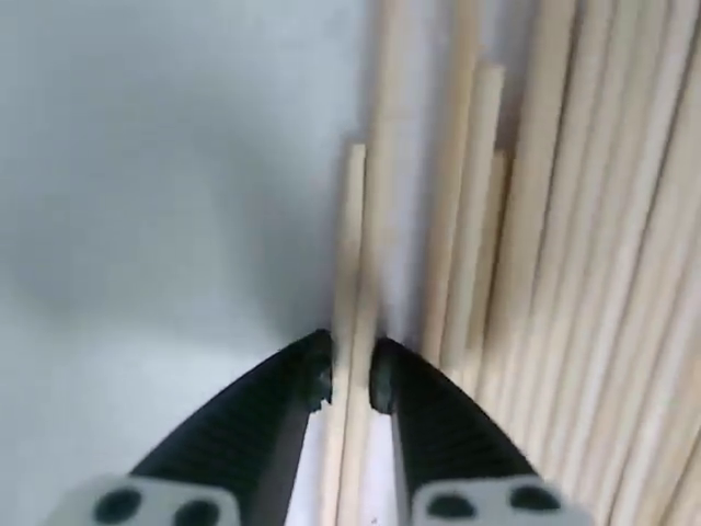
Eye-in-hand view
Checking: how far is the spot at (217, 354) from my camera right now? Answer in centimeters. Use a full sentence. The camera is separated from the spot at (217, 354) by 14.3 cm.
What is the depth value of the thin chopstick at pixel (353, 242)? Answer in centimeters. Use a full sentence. The distance between the lens and the thin chopstick at pixel (353, 242) is 13.2 cm.
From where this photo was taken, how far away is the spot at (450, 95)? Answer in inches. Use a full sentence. From the lens, the spot at (450, 95) is about 4.9 in away.
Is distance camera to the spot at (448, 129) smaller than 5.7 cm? No.
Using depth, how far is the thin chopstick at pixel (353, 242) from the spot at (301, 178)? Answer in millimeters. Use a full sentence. The estimated distance from the spot at (301, 178) to the thin chopstick at pixel (353, 242) is 22 mm.
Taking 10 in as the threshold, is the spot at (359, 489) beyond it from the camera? No.
